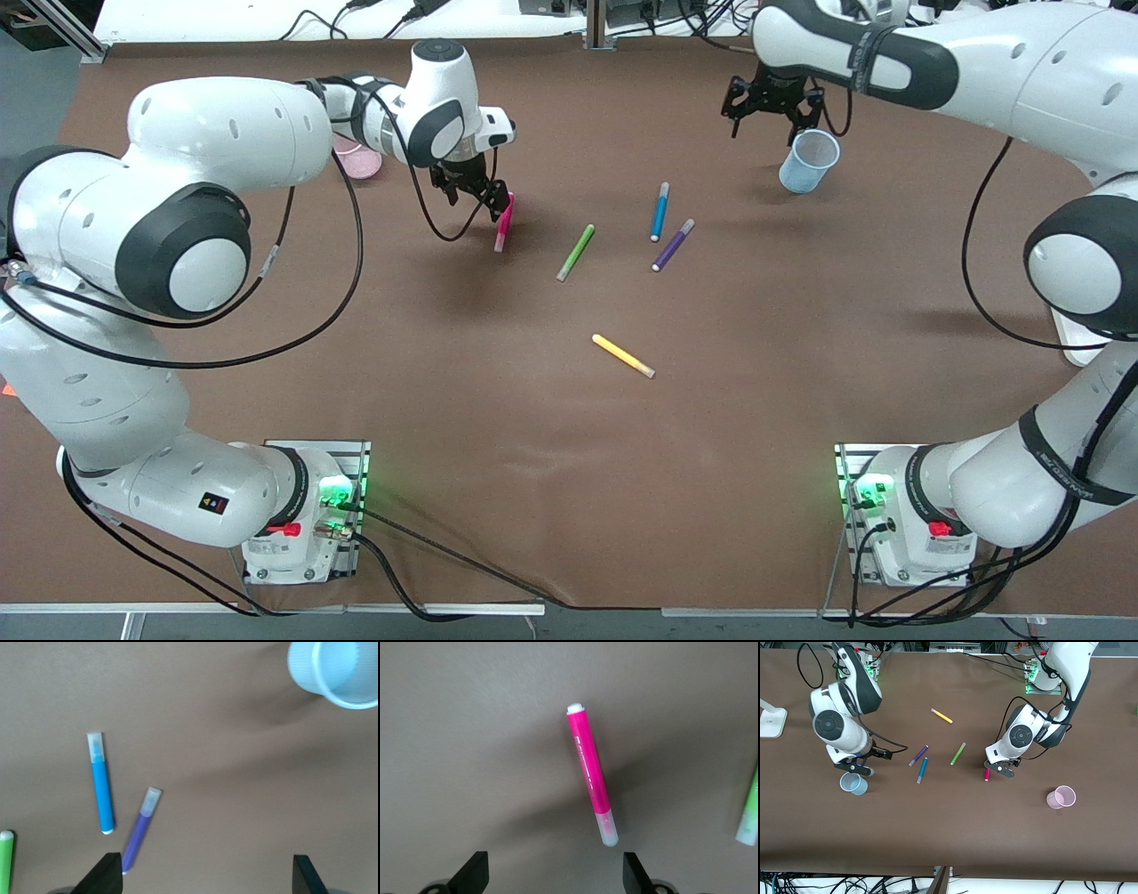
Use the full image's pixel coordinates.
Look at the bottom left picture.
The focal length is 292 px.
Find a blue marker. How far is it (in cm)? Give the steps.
Location: (100, 783)
Edges: (94, 733), (109, 833)
Apparent size = √((109 − 94)² + (833 − 733)²) = 101 px
Physical size ≈ 13.1 cm
Distance = focal length × physical size / apparent size = 292 × 13.1 / 101 = 37.9 cm
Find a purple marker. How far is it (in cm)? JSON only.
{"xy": [140, 829], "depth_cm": 37.8}
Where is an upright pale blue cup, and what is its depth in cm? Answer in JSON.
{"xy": [355, 652], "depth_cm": 33.3}
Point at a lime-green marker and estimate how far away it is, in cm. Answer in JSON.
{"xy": [1, 867], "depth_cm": 38.3}
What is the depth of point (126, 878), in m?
0.410
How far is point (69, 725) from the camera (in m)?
0.344
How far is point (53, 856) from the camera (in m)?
0.393
